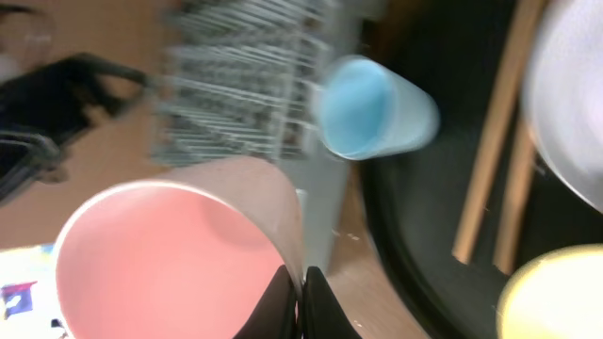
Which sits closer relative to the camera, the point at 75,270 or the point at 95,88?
the point at 75,270

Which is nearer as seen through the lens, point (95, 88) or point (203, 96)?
point (95, 88)

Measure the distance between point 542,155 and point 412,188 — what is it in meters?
0.106

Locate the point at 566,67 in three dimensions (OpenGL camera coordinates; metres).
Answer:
(0.174, 0.066, -0.197)

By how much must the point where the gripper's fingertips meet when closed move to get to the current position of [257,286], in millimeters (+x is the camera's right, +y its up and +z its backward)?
(-18, -18, -43)

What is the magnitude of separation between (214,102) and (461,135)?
1.541 ft

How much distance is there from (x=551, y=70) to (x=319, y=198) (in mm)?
227

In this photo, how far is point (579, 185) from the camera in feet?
0.619

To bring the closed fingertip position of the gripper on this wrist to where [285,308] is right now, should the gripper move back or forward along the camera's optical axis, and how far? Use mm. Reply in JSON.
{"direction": "back", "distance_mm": 28}

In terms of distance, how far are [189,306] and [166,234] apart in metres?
0.032

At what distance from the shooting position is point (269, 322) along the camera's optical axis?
6.0 cm

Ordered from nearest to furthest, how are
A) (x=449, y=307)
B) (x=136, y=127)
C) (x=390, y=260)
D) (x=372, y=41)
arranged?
(x=449, y=307), (x=390, y=260), (x=372, y=41), (x=136, y=127)

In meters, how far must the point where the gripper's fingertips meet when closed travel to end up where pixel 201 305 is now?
0.059

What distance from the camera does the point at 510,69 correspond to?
0.225 metres

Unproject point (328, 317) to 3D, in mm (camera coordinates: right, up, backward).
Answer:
(6, -30, -62)

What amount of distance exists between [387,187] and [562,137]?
148mm

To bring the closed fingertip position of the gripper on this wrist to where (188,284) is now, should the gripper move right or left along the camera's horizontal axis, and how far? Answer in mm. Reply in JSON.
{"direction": "left", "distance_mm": 47}

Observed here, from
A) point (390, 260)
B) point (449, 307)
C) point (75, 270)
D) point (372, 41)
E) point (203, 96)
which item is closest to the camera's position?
point (75, 270)

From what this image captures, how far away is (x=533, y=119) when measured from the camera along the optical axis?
0.666 feet

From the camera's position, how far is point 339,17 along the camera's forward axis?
0.295m

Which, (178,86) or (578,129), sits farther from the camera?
(178,86)

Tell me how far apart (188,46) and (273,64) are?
29.5 cm

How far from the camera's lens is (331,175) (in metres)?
0.347

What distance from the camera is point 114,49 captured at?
75.2cm

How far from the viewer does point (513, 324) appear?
193mm

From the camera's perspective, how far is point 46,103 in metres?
0.253

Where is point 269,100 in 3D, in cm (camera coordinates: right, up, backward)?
(-4.4, 10.4, -46.5)
